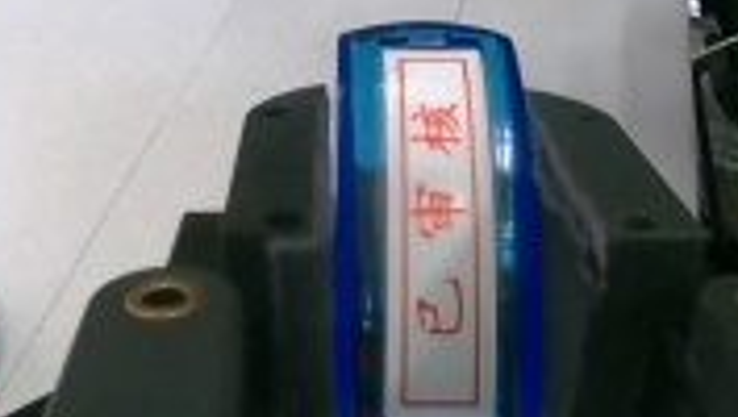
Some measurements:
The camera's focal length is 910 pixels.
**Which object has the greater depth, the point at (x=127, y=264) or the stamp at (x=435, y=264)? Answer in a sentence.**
Seen from the camera, of the point at (x=127, y=264) and the stamp at (x=435, y=264) the further one is the point at (x=127, y=264).

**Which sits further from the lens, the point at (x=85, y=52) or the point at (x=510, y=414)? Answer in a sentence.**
Between the point at (x=510, y=414) and the point at (x=85, y=52), the more distant from the lens is the point at (x=85, y=52).

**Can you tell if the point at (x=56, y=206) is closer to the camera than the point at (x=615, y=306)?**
nope

